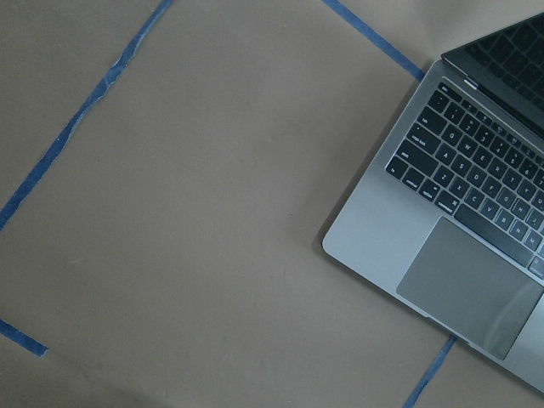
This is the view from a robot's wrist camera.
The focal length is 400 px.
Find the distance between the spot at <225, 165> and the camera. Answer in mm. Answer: 350 mm
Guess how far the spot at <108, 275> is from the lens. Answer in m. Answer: 0.34 m
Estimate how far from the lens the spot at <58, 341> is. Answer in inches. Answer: 13 in
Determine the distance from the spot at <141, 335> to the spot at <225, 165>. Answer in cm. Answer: 16 cm
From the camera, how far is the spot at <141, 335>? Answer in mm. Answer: 342 mm
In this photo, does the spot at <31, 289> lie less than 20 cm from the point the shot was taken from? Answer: No
